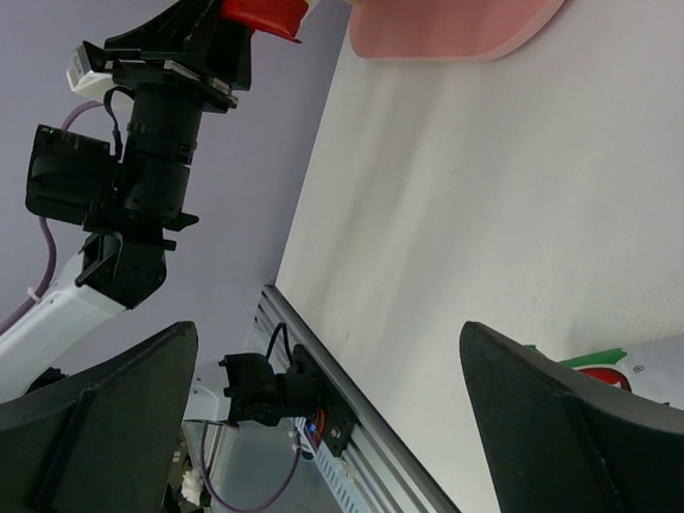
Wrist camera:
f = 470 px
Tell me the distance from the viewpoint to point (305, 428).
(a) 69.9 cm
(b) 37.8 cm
a
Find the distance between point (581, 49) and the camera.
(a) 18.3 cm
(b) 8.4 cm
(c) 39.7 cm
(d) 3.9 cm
c
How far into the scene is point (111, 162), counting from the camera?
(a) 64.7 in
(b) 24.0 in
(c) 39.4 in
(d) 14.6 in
d
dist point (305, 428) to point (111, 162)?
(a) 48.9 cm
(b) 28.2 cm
a
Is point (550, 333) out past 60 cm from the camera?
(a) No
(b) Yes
a
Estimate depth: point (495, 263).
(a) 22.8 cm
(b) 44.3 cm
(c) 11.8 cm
b
